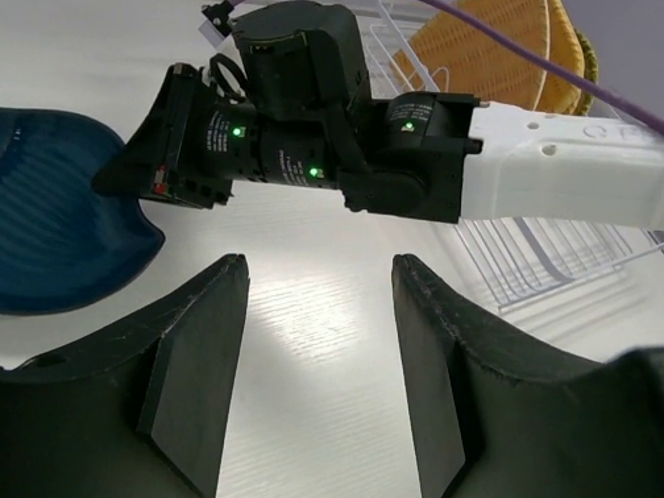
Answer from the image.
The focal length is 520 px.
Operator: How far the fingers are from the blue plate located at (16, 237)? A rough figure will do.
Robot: 32 cm
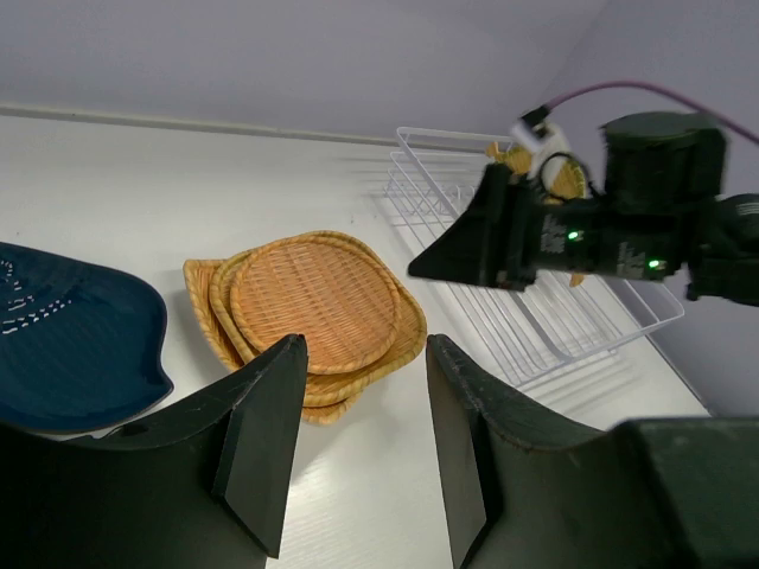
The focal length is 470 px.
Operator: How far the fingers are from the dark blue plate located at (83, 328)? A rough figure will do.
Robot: 36 cm
